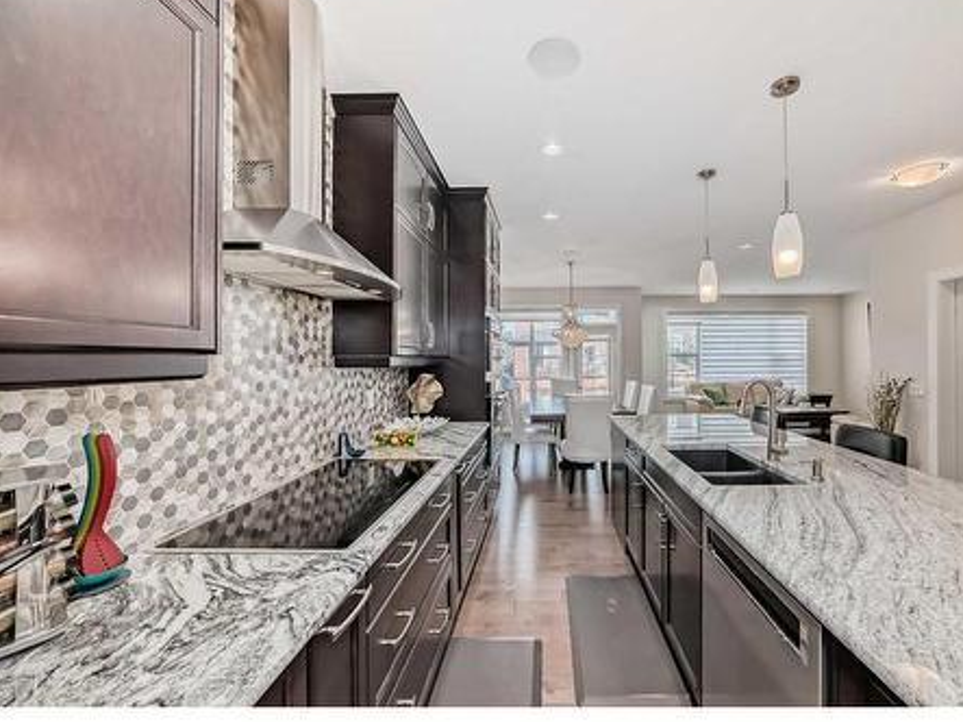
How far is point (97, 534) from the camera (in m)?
1.054
